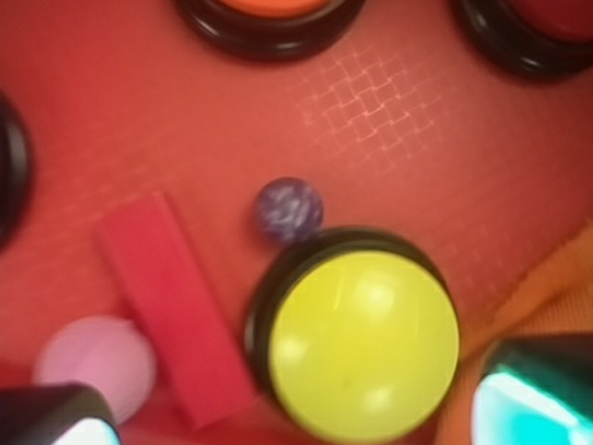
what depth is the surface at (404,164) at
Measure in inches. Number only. 8.3
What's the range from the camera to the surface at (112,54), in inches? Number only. 7.9
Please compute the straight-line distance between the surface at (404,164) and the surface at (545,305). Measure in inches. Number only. 3.3
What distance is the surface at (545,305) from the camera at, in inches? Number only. 7.6
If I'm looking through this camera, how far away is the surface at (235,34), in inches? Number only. 7.8
